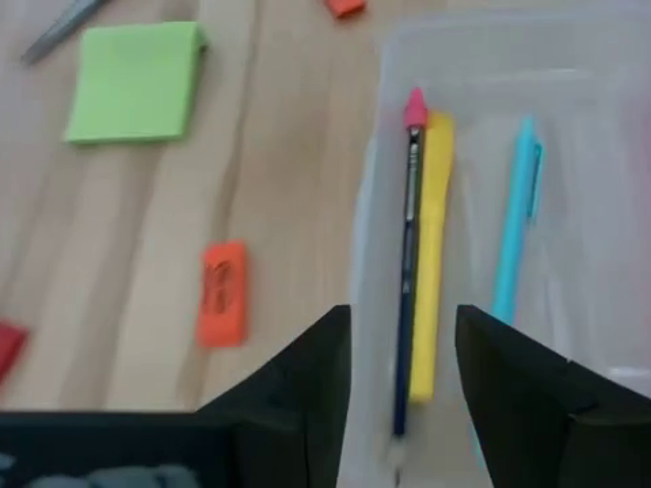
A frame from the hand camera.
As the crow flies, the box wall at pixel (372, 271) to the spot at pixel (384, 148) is 0.07 m.
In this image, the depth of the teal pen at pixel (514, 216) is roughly 0.19 m.
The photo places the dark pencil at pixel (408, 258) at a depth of 0.19 m.
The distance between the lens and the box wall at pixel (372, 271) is 0.20 m.
